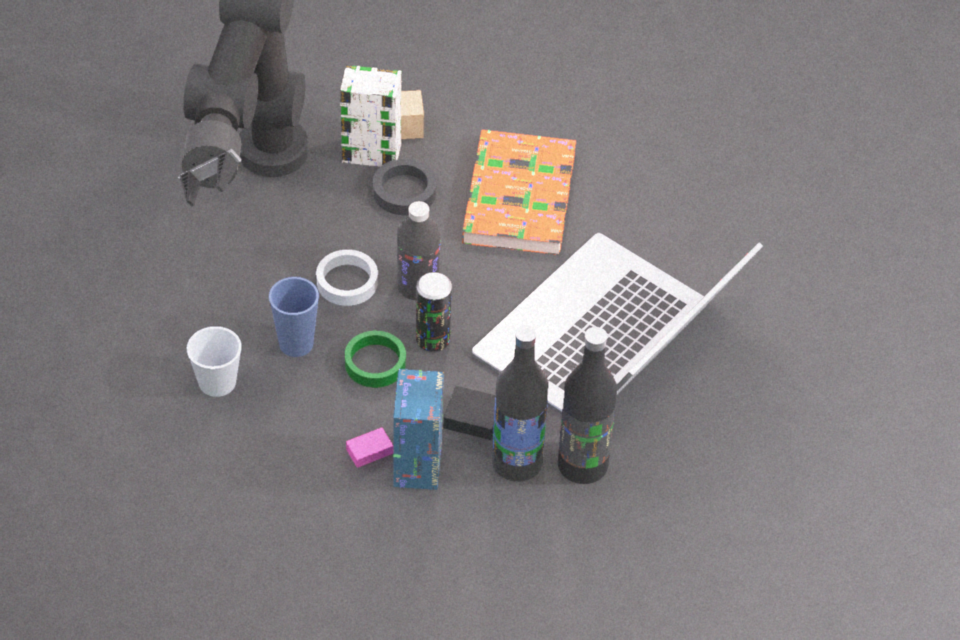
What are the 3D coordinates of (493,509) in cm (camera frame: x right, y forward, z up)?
(2.0, 346.2, -27.9)

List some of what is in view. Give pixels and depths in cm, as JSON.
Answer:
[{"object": "box", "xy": [470, 413], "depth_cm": 354.0}]

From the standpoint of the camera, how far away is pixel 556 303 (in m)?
3.70

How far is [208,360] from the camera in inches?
141.68

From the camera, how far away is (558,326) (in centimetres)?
367.4

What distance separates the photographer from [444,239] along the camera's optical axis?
380.1cm

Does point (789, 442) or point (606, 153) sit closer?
point (789, 442)

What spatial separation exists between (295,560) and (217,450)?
232 millimetres

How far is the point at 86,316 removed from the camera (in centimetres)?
367.7

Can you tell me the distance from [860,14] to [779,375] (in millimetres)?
848

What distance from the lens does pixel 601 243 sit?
3788 millimetres

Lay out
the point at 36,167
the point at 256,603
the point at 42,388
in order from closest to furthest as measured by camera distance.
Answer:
1. the point at 256,603
2. the point at 42,388
3. the point at 36,167

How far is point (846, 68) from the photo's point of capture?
160.66 inches

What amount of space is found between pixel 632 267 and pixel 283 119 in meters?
0.61

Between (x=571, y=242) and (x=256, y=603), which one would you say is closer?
(x=256, y=603)

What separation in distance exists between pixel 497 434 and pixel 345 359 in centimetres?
30.5

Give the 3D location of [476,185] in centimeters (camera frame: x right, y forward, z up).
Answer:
(-0.6, 384.0, 21.9)

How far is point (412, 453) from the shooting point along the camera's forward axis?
341.6 centimetres
